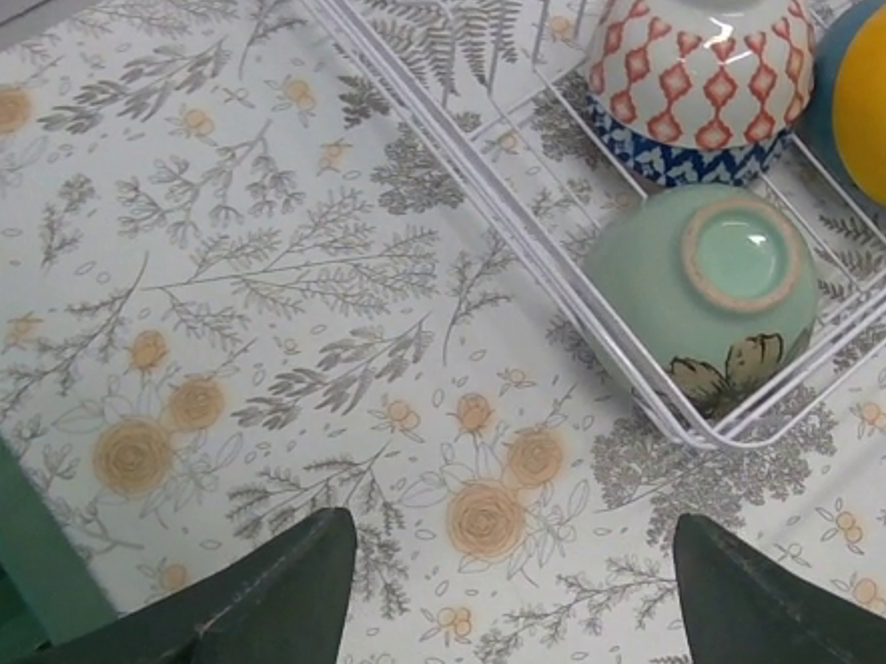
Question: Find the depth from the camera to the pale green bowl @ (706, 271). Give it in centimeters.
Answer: ~33.8 cm

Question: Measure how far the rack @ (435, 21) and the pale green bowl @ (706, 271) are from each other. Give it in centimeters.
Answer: ~23.9 cm

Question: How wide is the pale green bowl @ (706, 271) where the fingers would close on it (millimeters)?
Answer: ~82 mm

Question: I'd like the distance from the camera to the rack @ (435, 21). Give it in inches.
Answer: ~17.7 in

